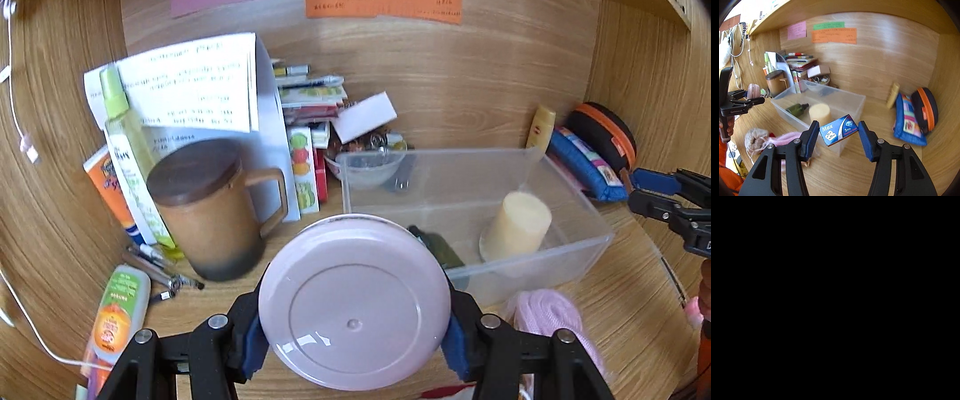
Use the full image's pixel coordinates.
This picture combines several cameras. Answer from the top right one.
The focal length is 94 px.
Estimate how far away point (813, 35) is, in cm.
33.3
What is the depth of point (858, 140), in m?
0.231
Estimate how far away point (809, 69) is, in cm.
37.5
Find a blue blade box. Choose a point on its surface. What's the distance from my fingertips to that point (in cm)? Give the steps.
Where the fingertips would meet: pixel (838, 126), depth ~ 12.9 cm
Blue blade box: pixel (838, 130), depth ~ 11.8 cm
Forward = object depth - fingertip depth = 11.8 - 12.9 = -1.1 cm
Right of the fingertips ~ 0.0 cm
Down from the fingertips ~ 0.2 cm
Distance = sqrt(forward**2 + right**2 + down**2) = sqrt((-1.1)**2 + 0.0**2 + 0.2**2) = 1.1 cm
